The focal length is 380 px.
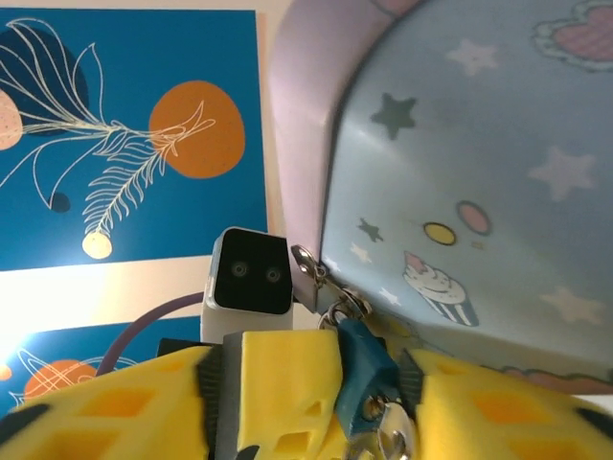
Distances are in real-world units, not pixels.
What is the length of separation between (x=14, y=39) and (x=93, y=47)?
110mm

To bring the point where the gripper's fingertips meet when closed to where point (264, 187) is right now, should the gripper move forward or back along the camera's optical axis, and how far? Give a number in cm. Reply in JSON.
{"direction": "forward", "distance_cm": 59.3}

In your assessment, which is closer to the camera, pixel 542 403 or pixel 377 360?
pixel 542 403

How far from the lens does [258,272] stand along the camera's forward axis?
7.64 inches

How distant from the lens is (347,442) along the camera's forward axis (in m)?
0.110

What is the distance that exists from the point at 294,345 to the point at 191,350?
0.033m

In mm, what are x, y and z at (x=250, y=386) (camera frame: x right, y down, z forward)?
(-15, 45, 107)

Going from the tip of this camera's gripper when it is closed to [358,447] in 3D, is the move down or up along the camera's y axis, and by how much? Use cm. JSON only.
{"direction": "down", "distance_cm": 3.1}

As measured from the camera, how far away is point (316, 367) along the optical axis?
0.337 ft

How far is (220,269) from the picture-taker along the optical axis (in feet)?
0.612

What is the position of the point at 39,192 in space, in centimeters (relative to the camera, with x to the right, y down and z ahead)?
(-44.6, -6.4, 62.8)

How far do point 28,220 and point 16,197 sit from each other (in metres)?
0.041

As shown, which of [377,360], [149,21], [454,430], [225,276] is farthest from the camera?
[149,21]

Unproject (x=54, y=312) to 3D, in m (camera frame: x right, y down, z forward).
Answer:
(-0.463, 0.153, 0.689)

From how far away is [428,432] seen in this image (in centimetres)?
7.2

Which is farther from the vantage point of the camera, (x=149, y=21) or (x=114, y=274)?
(x=114, y=274)

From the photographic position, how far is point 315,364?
0.103 m

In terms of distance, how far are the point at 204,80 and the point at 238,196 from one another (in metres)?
0.203

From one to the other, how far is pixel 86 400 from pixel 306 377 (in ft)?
0.179

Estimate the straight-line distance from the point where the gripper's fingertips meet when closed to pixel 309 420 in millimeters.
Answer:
19

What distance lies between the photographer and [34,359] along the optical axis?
0.711 meters

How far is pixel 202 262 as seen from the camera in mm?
706

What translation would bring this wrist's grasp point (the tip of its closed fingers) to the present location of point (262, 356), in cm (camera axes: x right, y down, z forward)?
(-1.4, 0.4, 1.7)

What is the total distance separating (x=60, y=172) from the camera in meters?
0.625

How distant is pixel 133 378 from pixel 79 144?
664 millimetres

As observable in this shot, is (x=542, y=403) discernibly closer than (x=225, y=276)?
Yes

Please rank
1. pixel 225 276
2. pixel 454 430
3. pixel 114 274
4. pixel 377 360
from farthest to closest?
pixel 114 274
pixel 225 276
pixel 377 360
pixel 454 430
